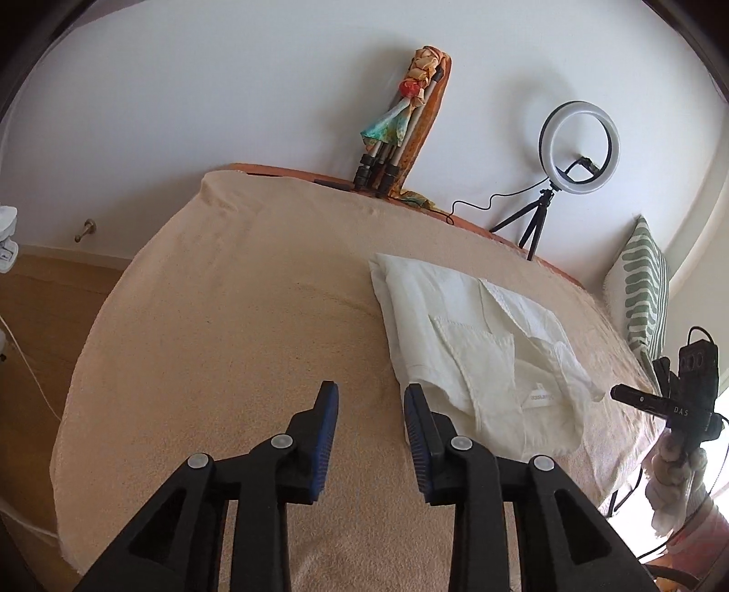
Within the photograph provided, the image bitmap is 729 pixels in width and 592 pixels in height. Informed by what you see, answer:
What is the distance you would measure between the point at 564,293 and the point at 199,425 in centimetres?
75.8

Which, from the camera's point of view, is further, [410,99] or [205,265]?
[410,99]

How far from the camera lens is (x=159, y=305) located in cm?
19.0

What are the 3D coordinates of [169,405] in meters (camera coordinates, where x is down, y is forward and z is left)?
(0.061, 0.145, 0.133)

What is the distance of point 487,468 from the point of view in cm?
6.3

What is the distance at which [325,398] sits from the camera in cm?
10.0

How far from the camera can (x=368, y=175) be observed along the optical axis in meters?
0.495

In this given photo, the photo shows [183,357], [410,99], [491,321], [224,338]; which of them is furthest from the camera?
[410,99]

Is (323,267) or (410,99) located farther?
(410,99)

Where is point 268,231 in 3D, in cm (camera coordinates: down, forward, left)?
(-10.0, 31.1, 12.0)

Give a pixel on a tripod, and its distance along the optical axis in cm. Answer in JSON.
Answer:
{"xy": [544, 202], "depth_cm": 56.6}

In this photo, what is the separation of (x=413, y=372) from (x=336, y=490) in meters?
0.099

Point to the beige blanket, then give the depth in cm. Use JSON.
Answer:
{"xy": [237, 319], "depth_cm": 21.4}

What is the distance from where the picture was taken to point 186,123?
38.0 centimetres

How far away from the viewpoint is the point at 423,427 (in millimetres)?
84

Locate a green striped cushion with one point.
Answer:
[643,292]

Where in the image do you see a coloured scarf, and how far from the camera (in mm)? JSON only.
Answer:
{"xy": [401, 123], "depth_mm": 411}

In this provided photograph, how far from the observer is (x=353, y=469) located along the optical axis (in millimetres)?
163

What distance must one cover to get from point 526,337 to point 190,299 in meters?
0.338

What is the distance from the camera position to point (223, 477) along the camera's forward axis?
0.061 metres

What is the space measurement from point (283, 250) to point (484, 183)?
1.741 feet

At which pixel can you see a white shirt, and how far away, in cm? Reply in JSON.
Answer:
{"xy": [479, 346], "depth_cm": 23.6}
